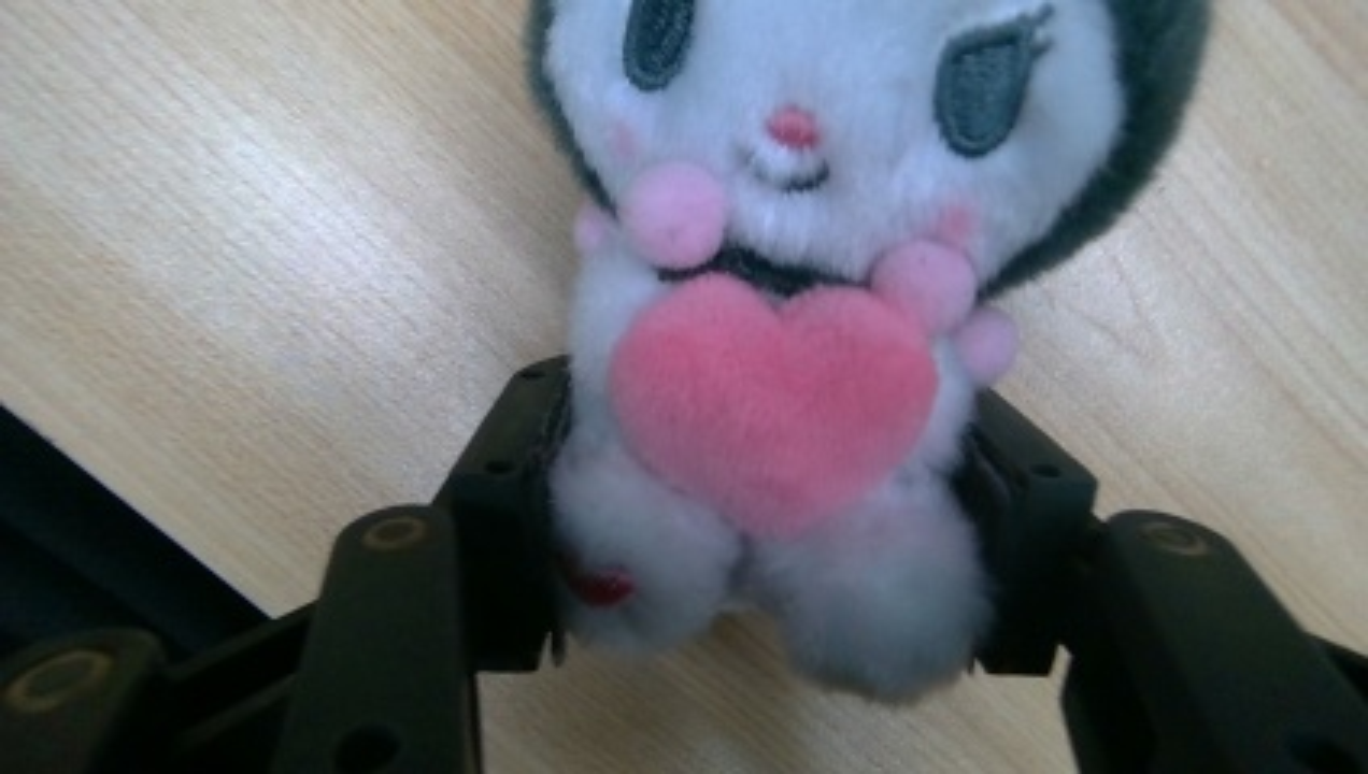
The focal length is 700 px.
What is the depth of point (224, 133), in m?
0.110
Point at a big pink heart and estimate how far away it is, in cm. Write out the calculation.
Pixel: (772, 398)
Edge pixels: (647, 311), (896, 467)
Size in pixels = √((896 - 647)² + (467 - 311)²) = 294 px
Real size ≈ 3.1 cm
Distance from the camera = focal length × real size / size in pixels = 700 × 3.1 / 294 = 7.4 cm
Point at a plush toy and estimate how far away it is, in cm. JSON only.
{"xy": [853, 156], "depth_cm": 6.9}
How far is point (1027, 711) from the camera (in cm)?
12.4
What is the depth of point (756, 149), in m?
0.070
